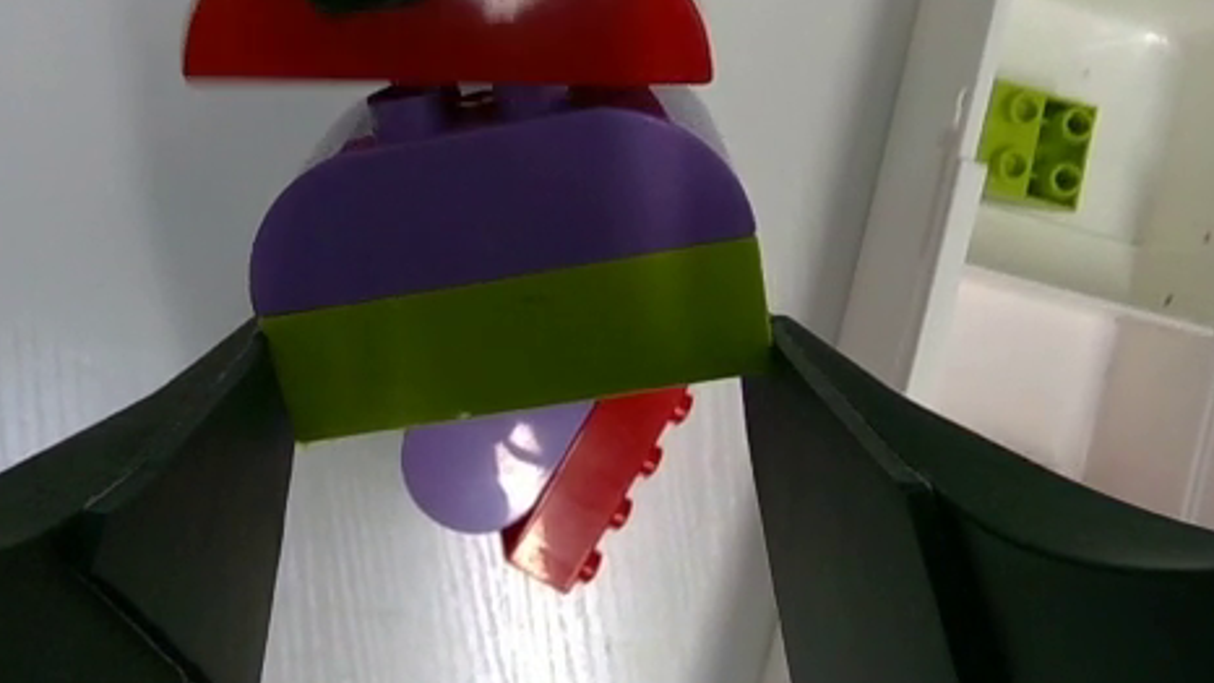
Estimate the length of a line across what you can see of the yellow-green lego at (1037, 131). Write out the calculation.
True size ≈ 3.1 cm
Opposite edges: (1023, 202), (1045, 92)
Size in the image = √((1045 - 1023)² + (202 - 92)²) = 112 px
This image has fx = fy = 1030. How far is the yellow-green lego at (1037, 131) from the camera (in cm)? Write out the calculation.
Depth = focal length × true size / size in the image = 1030 × 3.1 / 112 = 28.5 cm
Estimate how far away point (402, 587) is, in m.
0.285
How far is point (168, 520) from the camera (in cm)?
9.1
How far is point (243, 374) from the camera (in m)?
0.118
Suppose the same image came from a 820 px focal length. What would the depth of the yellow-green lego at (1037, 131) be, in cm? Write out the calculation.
Depth = focal length × true size / size in the image = 820 × 3.1 / 112 = 22.7 cm
